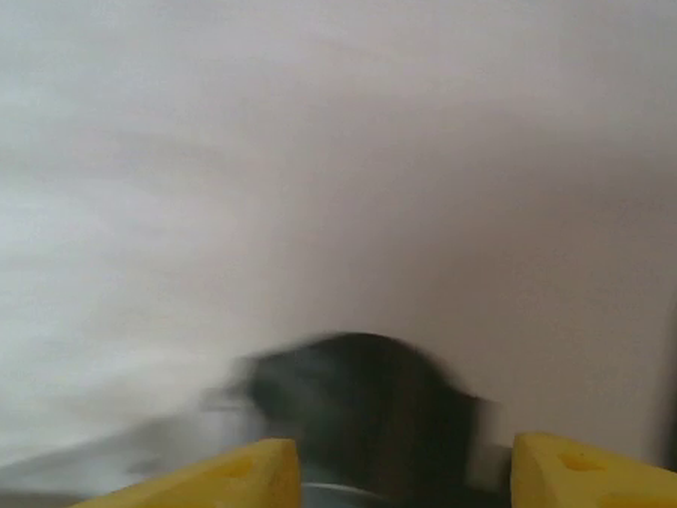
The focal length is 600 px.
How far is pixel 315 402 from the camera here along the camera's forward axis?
0.12 meters

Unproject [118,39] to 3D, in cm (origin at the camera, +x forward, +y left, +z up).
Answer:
(13.8, 5.0, 4.9)

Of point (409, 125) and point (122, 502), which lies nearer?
point (122, 502)

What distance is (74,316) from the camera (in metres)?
0.14

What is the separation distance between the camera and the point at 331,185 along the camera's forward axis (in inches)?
5.05

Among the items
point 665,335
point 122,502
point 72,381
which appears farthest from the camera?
point 72,381

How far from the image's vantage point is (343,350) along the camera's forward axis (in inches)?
4.89

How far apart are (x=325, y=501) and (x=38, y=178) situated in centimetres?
9.6

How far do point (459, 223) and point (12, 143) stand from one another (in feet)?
0.34

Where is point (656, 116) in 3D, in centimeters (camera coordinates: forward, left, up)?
(11.7, -6.6, 2.8)

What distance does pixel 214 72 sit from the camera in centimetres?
13.4

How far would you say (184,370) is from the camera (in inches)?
5.20

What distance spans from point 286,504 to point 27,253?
89mm

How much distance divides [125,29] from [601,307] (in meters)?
0.12

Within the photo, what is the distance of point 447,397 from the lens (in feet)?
0.40

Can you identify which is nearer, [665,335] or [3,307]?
[665,335]

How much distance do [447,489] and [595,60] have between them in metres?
0.09

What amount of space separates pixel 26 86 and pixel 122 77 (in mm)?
23

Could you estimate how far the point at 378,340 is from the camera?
0.405 feet

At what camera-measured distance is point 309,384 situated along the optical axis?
0.410 feet

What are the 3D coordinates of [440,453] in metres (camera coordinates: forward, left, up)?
(0.119, -0.021, -0.040)

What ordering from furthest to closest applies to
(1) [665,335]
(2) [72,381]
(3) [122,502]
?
(2) [72,381] → (1) [665,335] → (3) [122,502]

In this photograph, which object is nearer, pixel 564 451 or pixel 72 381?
pixel 564 451
